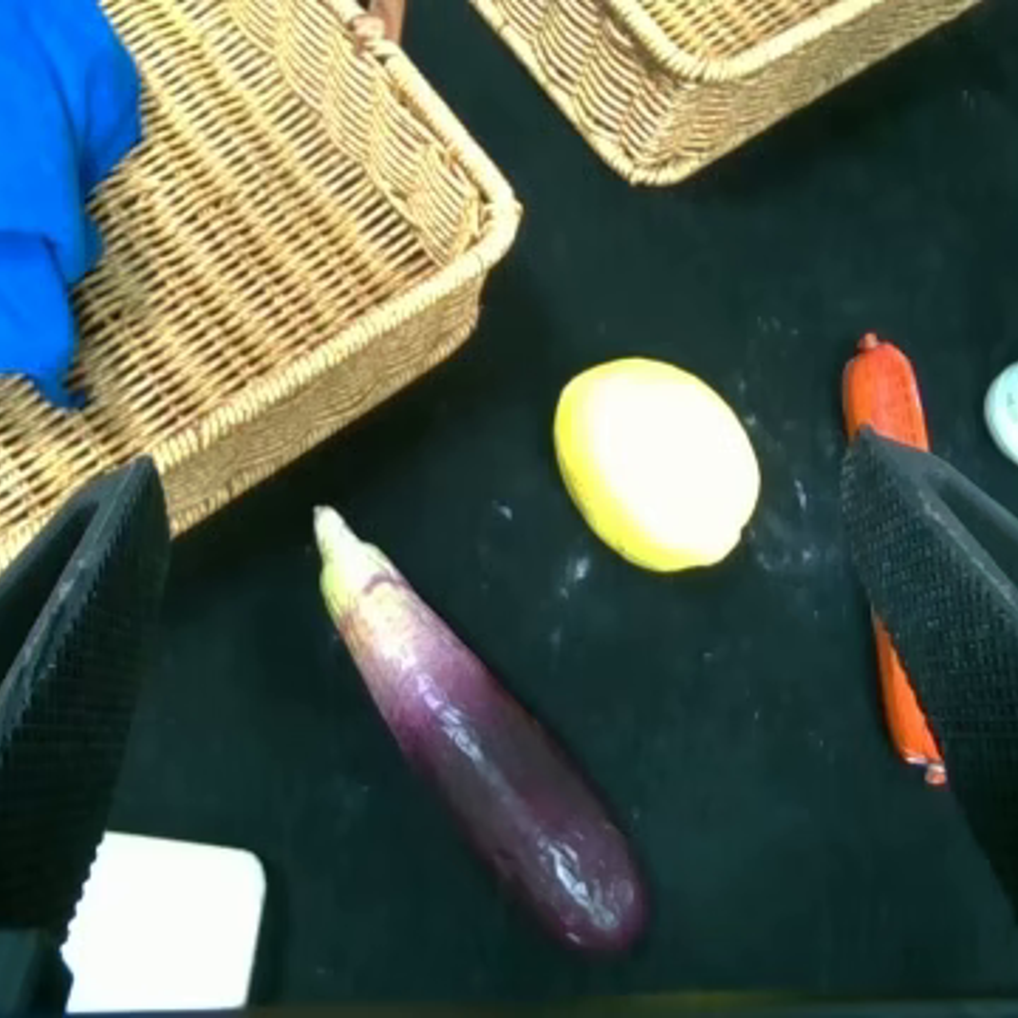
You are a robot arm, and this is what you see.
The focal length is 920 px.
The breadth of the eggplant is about 37 mm.
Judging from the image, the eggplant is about 166 mm long.
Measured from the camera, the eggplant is 286 mm away.
